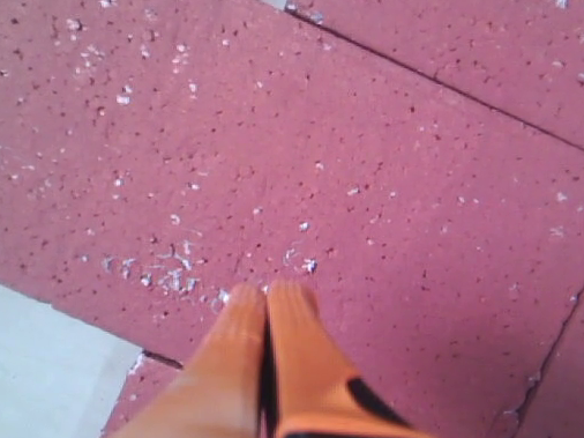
In this photo, does the point at 27,140 lie less than 40 centimeters from the point the shot was taken from?
1) Yes
2) No
1
How far off is the point at 330,173 from whoever took this picture?
1) 19 centimeters
2) 10 centimeters
3) 33 centimeters
4) 58 centimeters
1
I'd like to know the distance between the point at 149,312 and the point at 192,413.
1) 12 centimeters
2) 25 centimeters
1
is the camera less than 16 centimeters away from the point at 192,413
1) No
2) Yes
2
Distance of the point at 339,31 from the lens?
1) 18 centimeters
2) 30 centimeters
1
How far is the point at 577,47 from me, looking through this camera?
1) 9 centimeters
2) 18 centimeters
2
Camera-to-point at 149,312 range?
1) 3 centimeters
2) 10 centimeters
3) 19 centimeters
4) 5 centimeters
3
Give the depth of the point at 43,58 relative to the camera.
1) 18 centimeters
2) 4 centimeters
3) 8 centimeters
1
